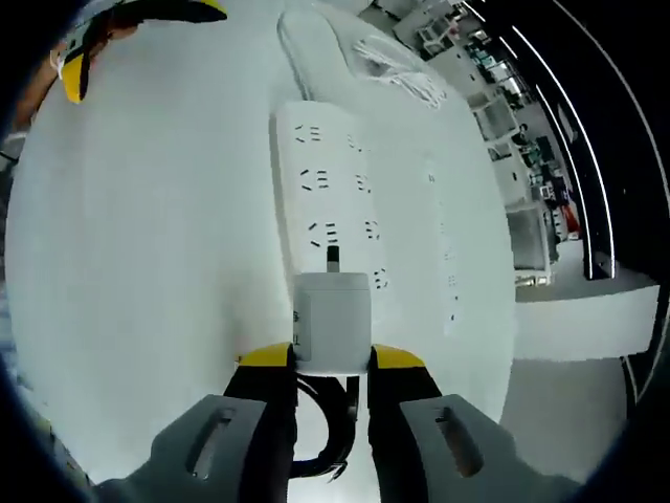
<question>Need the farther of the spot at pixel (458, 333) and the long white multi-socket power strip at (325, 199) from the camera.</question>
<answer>The spot at pixel (458, 333) lies farther out.</answer>
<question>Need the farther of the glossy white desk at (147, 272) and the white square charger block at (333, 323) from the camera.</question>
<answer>The glossy white desk lies farther out.</answer>
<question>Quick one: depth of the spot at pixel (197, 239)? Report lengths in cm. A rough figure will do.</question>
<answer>15 cm.</answer>
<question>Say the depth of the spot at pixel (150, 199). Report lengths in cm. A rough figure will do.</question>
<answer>Roughly 12 cm from the viewpoint.</answer>
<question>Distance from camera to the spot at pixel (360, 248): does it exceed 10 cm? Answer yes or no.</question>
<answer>yes</answer>
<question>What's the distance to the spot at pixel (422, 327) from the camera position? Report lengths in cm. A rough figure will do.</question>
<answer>Roughly 27 cm from the viewpoint.</answer>
